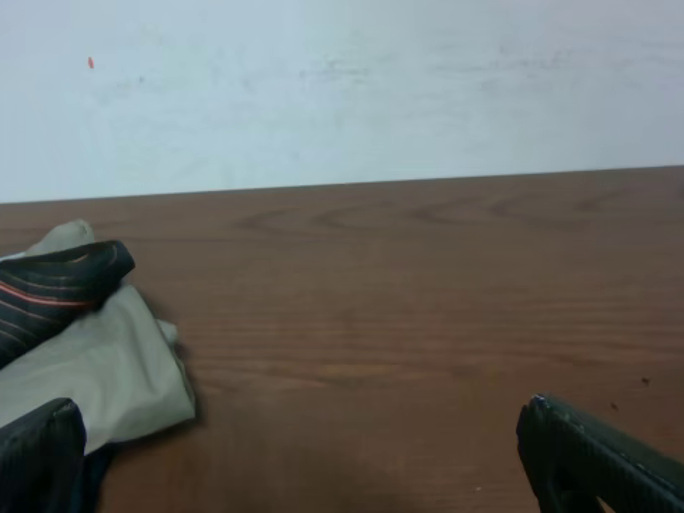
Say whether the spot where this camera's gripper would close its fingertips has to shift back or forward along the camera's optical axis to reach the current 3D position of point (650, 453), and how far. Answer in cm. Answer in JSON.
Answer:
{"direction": "back", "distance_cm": 2.4}

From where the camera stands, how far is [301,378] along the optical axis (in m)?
0.33

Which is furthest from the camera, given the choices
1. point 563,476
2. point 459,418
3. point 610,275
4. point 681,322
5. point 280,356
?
point 610,275

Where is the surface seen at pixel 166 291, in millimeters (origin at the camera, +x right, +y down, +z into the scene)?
(-162, 32, 411)

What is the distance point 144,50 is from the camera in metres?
0.51

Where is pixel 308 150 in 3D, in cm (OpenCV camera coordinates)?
(-4.4, -13.6, 59.1)

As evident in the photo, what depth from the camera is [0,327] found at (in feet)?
0.74

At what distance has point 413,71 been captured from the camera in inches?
21.99

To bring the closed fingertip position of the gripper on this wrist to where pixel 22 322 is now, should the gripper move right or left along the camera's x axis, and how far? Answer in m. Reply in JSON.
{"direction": "left", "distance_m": 0.162}

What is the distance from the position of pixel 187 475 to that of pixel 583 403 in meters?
0.25

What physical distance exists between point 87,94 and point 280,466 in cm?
48.8

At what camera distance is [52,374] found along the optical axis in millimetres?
226

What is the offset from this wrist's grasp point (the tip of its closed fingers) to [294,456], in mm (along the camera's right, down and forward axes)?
(-20, 85, 178)

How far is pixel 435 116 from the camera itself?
0.59 m

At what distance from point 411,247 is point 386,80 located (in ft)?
0.71

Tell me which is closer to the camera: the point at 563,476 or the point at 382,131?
the point at 563,476

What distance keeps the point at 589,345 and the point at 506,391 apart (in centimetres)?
8.7

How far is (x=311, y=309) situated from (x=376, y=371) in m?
0.09

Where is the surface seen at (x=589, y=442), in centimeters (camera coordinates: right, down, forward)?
(3.9, 3.0, 7.7)

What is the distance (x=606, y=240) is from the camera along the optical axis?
1.618 feet

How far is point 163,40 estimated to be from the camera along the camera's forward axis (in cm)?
50.8

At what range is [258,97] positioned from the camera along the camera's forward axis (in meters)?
0.55

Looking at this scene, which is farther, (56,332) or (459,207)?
(459,207)

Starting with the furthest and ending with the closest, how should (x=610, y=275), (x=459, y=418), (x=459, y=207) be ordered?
(x=459, y=207)
(x=610, y=275)
(x=459, y=418)

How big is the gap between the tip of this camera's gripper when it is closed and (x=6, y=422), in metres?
0.19

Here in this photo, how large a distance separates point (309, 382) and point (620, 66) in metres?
0.55

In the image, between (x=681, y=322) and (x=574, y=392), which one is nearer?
(x=574, y=392)
